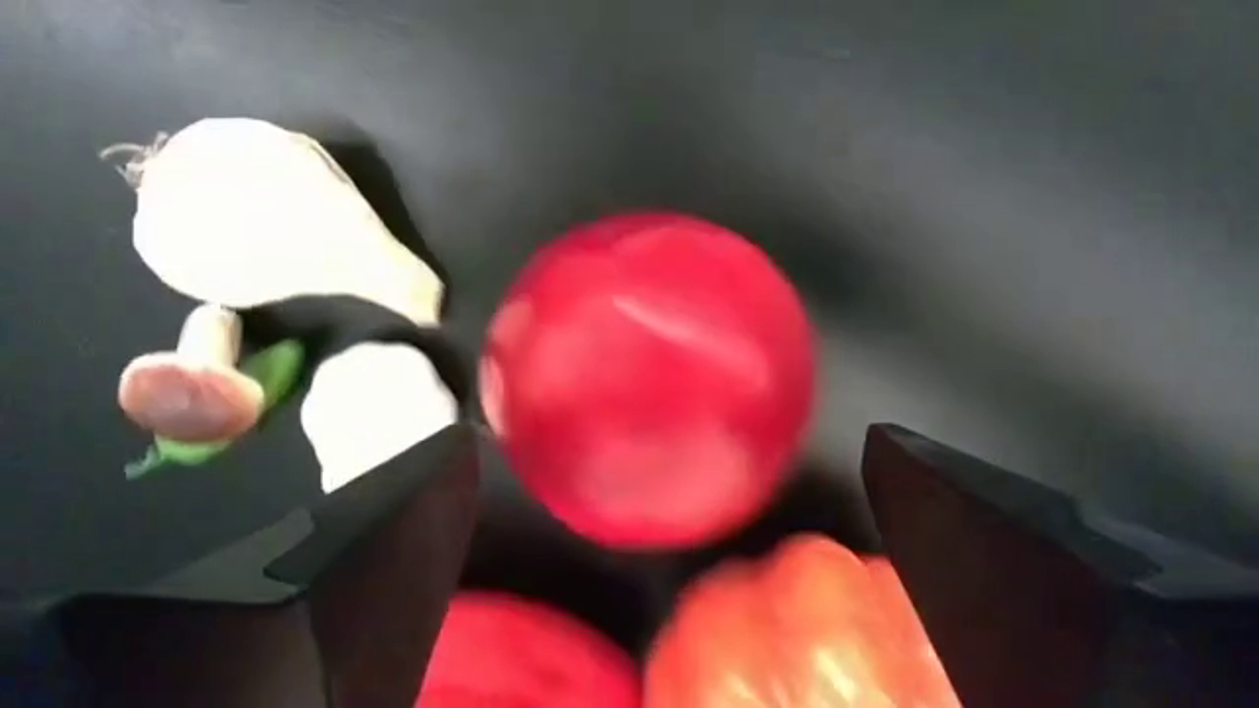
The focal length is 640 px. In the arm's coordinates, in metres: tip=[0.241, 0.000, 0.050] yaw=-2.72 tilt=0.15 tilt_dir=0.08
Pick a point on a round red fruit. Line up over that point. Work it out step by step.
Round red fruit: at (650, 384)
Where the gripper would land: (686, 460)
Error right in the picture ~ -0.006 m
Error up in the picture ~ 0.015 m
Picture right, in the arm's axes = (cos(yaw), sin(yaw)) = (cos(-2.72), sin(-2.72)) = (-0.912, -0.409)
Picture up, in the arm's axes = (-sin(yaw), cos(yaw)) = (0.409, -0.912)
Move = error right * picture right + error up * picture up = -0.006 * (-0.912, -0.409) + 0.015 * (0.409, -0.912) = (0.012, -0.011) m
New position = tip + move = (0.241, 0.000) + (0.012, -0.011) = (0.253, -0.011) m
Distance to move = sqrt(0.012**2 + (-0.011)**2) = 0.016 m
Lined up before moving (within 0.02 m)? 0.016 < 0.02, so yes
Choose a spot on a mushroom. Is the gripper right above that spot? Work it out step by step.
Mushroom: at (187, 394)
Where the gripper would land: (686, 460)
Error right in the picture ~ -0.114 m
Error up in the picture ~ -0.003 m
Picture right, in the arm's axes = (cos(yaw), sin(yaw)) = (cos(-2.72), sin(-2.72)) = (-0.912, -0.409)
Picture up, in the arm's axes = (-sin(yaw), cos(yaw)) = (0.409, -0.912)
Move = error right * picture right + error up * picture up = -0.114 * (-0.912, -0.409) + (-0.003) * (0.409, -0.912) = (0.103, 0.049) m
New position = tip + move = (0.241, 0.000) + (0.103, 0.049) = (0.344, 0.049) m
Distance to move = sqrt(0.103**2 + 0.049**2) = 0.114 m
Lined up (within 0.02 m)? 0.114 >= 0.02, so no
